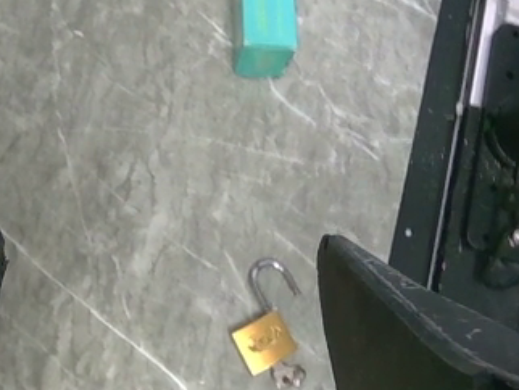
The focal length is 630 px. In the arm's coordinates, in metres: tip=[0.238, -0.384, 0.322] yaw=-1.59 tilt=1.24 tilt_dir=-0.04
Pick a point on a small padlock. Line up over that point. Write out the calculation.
Small padlock: at (263, 344)
Where the gripper would land: (153, 351)
Error right in the image ~ 0.074 m
Error up in the image ~ 0.005 m
Image right, in the arm's axes = (cos(yaw), sin(yaw)) = (cos(-1.59), sin(-1.59)) = (-0.019, -1.000)
Image up, in the arm's axes = (-sin(yaw), cos(yaw)) = (1.000, -0.019)
Move = error right * image right + error up * image up = 0.074 * (-0.019, -1.000) + 0.005 * (1.000, -0.019) = (0.004, -0.074) m
Target = tip + move = (0.238, -0.384) + (0.004, -0.074) = (0.242, -0.458) m
Distance to move = sqrt(0.004**2 + (-0.074)**2) = 0.074 m
Lined up already (within 0.02 m)? 0.074 >= 0.02, so no
